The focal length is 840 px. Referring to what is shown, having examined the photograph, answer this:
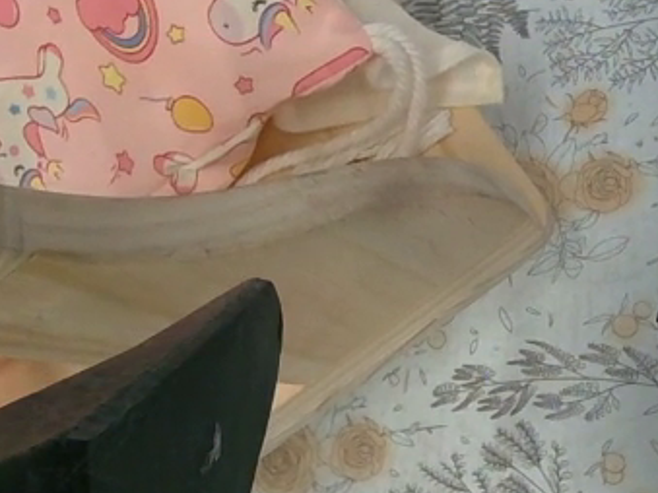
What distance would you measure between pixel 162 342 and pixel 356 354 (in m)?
0.181

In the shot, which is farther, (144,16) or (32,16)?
(32,16)

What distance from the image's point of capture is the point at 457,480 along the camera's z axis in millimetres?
388

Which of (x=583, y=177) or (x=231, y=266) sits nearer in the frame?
(x=231, y=266)

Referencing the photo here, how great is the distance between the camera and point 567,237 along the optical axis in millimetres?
385

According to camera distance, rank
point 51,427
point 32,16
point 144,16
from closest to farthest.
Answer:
1. point 51,427
2. point 144,16
3. point 32,16

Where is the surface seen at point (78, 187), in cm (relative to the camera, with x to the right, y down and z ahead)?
(-9.3, -2.3, 33.9)

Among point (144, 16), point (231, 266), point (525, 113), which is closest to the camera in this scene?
point (231, 266)

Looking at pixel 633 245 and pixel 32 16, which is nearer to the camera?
pixel 32 16

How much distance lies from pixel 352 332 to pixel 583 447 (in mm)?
148

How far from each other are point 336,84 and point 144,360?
20.7cm

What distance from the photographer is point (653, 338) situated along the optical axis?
0.361 m

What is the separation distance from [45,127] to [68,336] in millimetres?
177

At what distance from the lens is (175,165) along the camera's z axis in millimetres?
313

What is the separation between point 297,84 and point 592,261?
0.175 meters

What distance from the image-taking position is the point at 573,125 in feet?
1.290

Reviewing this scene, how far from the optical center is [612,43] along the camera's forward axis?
0.392 metres

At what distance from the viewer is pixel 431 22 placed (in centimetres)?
43.6

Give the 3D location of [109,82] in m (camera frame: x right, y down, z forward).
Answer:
(-0.076, -0.058, 0.310)

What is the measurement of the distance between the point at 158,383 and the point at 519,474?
1.009 ft

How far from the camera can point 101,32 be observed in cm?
29.7

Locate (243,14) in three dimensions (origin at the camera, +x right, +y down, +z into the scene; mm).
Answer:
(-27, -76, 279)

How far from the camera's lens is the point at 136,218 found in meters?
0.174
